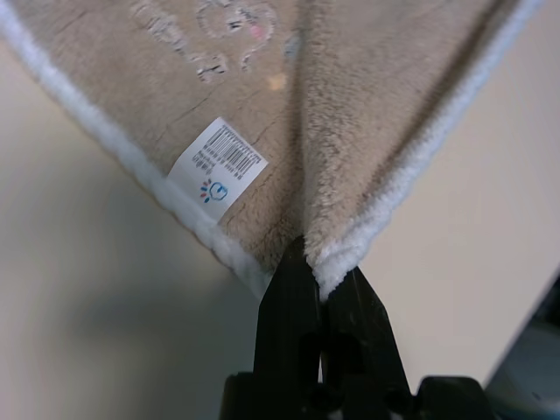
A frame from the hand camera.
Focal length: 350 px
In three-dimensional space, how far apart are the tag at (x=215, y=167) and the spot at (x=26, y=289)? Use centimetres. 7.2 centimetres
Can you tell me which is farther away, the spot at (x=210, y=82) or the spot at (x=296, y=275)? The spot at (x=210, y=82)
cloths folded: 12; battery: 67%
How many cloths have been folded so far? 12 cloths
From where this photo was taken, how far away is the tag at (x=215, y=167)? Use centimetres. 11.4 centimetres
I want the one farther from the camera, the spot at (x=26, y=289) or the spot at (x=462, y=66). The spot at (x=462, y=66)
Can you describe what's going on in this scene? A black gripper is pinching the corner of a fuzzy tan cloth with a pale fluffy border. The cloth has a white label with a barcode and a small colourful logo on it, and part of a pale decoration shows near the top. Behind it is a plain, blurry, light-coloured surface, with a darker area at the lower right.
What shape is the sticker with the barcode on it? It is roughly rectangular.
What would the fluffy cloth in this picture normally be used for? A soft cloth like this is normally used for drying or wiping things.
